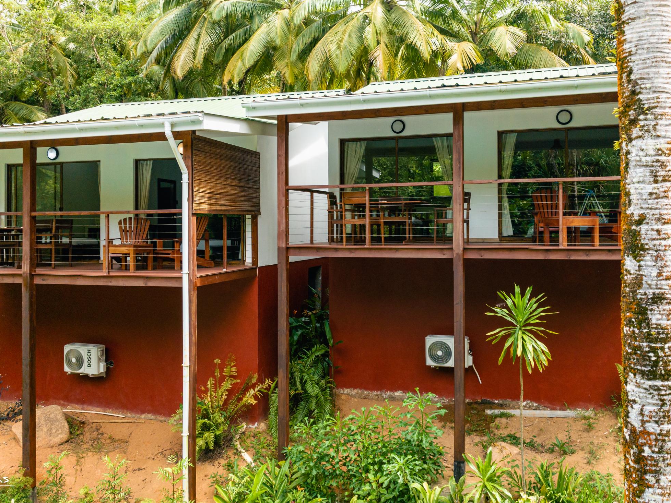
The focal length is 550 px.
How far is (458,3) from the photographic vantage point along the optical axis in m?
17.6

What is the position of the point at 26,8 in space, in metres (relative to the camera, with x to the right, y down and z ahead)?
(-10.76, -8.49, 19.52)

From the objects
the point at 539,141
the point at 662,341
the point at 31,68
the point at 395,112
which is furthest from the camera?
the point at 31,68

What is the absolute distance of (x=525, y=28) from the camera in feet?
58.0

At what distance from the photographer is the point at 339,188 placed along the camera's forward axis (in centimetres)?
909

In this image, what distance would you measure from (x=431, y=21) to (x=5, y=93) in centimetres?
1595

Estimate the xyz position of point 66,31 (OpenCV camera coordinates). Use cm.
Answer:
(-875, -718, 1818)

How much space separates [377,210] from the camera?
9.23m

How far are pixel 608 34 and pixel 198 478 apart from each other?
1785 centimetres

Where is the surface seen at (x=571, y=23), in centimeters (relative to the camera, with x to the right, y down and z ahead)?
(753, -728, 1739)

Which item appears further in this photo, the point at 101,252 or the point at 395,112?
the point at 101,252

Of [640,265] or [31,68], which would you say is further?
[31,68]

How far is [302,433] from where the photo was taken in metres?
7.10

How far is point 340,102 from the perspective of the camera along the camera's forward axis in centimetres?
671

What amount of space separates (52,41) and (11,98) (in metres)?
4.50

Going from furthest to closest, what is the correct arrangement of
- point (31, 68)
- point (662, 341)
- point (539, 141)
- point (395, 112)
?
point (31, 68), point (539, 141), point (395, 112), point (662, 341)

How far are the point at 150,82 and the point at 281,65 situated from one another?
5.57 m

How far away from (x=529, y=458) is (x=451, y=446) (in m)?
1.06

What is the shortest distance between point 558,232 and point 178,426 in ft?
20.8

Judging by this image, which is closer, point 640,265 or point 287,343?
point 640,265

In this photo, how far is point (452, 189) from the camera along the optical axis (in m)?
6.69

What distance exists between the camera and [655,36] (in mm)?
3688

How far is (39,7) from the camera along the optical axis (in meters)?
19.6
